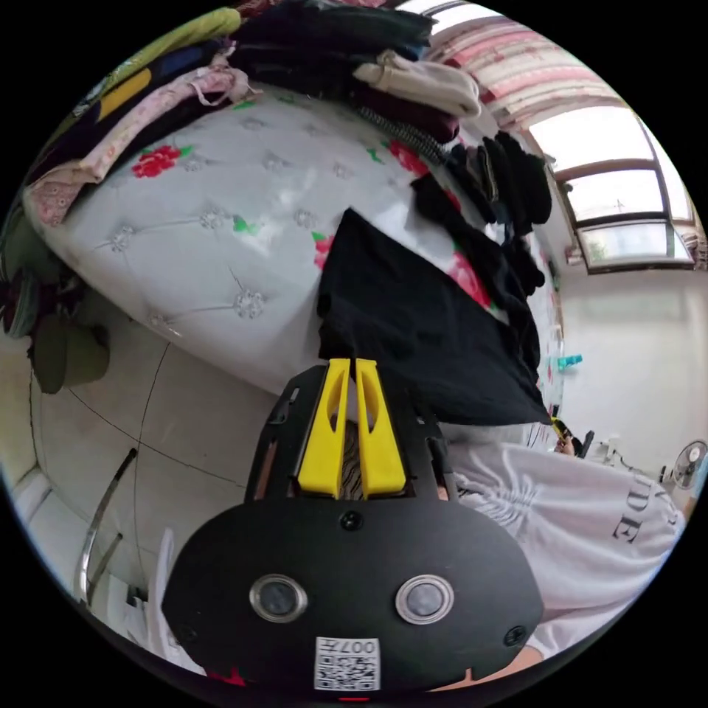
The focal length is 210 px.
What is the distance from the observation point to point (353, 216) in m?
0.269

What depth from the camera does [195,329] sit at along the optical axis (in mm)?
181

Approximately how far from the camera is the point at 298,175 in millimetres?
228

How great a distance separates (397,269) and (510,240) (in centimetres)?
66.4

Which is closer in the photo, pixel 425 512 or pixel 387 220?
pixel 425 512

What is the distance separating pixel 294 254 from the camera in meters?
0.228

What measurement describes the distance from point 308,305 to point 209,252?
0.431 feet

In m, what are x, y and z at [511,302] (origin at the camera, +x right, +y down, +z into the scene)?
(0.424, -0.154, 0.458)

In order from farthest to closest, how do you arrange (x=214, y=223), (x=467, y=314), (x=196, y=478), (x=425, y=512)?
1. (x=196, y=478)
2. (x=467, y=314)
3. (x=214, y=223)
4. (x=425, y=512)

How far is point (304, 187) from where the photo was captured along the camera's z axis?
9.20 inches

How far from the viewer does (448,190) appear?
1.423ft

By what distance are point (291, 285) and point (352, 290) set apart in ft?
0.285

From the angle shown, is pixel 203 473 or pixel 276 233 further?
pixel 203 473

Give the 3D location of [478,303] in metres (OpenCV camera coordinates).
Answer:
(0.289, -0.132, 0.429)

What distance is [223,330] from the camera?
19.2 centimetres

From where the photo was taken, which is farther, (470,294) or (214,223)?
(470,294)

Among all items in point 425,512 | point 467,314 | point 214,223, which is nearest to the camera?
point 425,512

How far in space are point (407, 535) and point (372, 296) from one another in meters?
0.285

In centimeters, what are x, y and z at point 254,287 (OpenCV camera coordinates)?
(-11.0, -7.8, 20.3)

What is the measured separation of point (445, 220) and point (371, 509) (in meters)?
0.535

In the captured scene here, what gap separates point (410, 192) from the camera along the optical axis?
13.73 inches

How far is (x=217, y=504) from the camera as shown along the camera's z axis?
79.3 cm

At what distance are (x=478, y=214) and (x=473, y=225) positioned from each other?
104 millimetres
